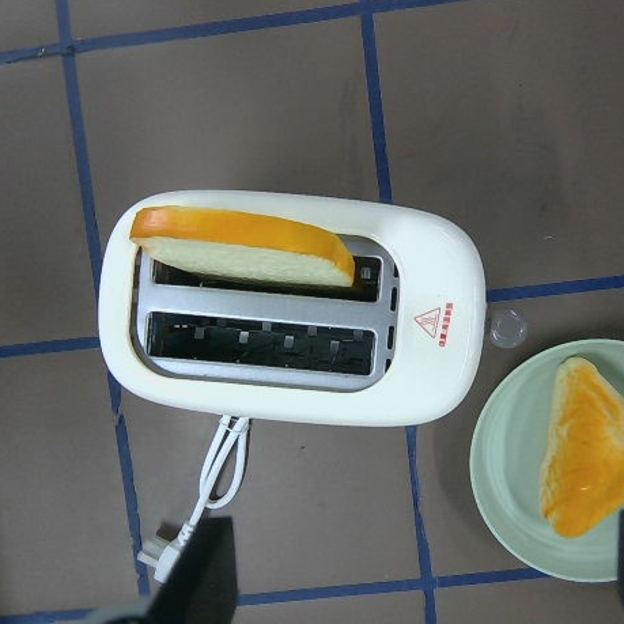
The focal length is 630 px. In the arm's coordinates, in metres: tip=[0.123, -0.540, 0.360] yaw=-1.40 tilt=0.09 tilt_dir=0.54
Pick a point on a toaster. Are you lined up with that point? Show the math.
Toaster: at (382, 351)
Spot straight below the gripper: (409, 390)
Offset right in the picture ≈ -0.015 m
Offset up in the picture ≈ 0.022 m
Picture right, in the arm's axes = (cos(yaw), sin(yaw)) = (cos(-1.40), sin(-1.40)) = (0.170, -0.985)
Picture up, in the arm's axes = (-sin(yaw), cos(yaw)) = (0.985, 0.170)
Move = offset right × picture right + offset up × picture up = -0.015 × (0.170, -0.985) + 0.022 × (0.985, 0.170) = (0.019, 0.019) m
New position = tip + move = (0.123, -0.540) + (0.019, 0.019) = (0.142, -0.521) m
Length of the move = √(0.019² + 0.019²) = 0.027 m
Lined up (within 0.02 m)? 0.027 ≥ 0.02, so no
